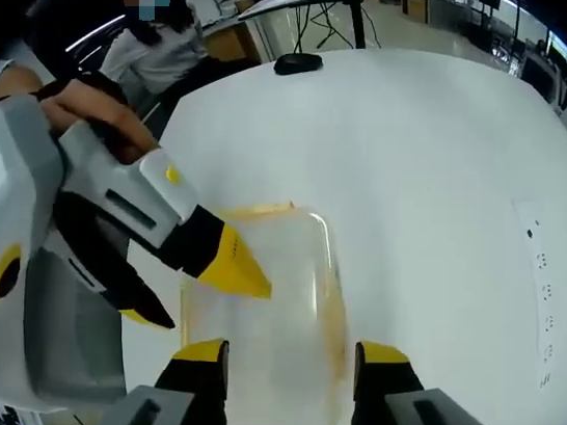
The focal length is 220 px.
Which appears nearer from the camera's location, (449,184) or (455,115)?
(449,184)

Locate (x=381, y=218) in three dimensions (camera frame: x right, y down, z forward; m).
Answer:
(0.100, 0.005, 0.208)

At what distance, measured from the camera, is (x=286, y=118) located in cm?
31.5

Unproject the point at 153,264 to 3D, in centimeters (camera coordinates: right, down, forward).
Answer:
(-18.0, 6.7, 25.8)

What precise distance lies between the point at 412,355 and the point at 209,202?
29.1 centimetres

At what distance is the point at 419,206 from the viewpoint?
0.203m

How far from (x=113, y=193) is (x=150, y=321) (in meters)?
0.103

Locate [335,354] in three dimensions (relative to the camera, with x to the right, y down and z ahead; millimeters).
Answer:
(47, 125, 160)

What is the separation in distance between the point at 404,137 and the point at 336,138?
0.305 ft

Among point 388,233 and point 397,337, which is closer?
point 397,337

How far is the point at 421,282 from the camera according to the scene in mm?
169

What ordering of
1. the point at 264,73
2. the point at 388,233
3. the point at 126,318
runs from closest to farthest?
the point at 388,233 → the point at 126,318 → the point at 264,73

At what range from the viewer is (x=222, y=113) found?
0.373m

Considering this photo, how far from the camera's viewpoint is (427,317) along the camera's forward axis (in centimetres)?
15.2

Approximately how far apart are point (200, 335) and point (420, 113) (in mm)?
418

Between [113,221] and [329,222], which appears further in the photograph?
[329,222]

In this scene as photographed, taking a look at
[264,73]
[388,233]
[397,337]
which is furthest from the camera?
[264,73]

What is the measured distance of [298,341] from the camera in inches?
6.87

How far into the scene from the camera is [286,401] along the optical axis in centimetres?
14.8

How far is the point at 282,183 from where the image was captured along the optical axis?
0.846 ft

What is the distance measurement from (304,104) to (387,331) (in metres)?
0.331

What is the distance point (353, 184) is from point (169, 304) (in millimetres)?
260

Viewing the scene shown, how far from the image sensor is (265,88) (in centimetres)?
38.0
